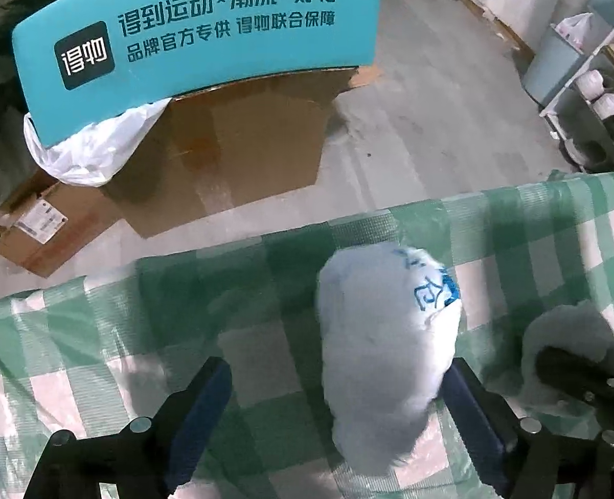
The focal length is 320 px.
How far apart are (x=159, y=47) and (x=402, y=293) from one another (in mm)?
265

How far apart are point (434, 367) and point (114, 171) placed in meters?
0.304

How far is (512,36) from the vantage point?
95.3 centimetres

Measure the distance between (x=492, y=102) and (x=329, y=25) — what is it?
78.4cm

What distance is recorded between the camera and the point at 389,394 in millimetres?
91

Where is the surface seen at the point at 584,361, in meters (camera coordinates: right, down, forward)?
(0.122, 0.047, 0.091)

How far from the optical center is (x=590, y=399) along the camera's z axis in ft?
0.261

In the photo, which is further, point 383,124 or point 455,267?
point 383,124

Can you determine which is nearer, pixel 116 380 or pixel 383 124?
pixel 116 380

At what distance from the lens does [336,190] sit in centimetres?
59.2

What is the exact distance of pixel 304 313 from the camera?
13.4 cm

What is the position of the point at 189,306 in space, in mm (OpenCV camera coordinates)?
(-51, 23, 126)

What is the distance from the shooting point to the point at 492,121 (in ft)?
2.364

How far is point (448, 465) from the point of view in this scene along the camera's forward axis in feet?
0.407

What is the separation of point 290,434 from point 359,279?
0.267 ft

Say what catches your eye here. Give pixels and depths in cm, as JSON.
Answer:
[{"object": "green checked tablecloth", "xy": [245, 355], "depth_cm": 12.9}, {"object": "teal curved sign", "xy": [203, 28], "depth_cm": 20.5}, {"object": "grey cloth", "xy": [566, 334], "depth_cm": 10.6}]

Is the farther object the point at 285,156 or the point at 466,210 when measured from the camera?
the point at 285,156

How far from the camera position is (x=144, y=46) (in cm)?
19.6
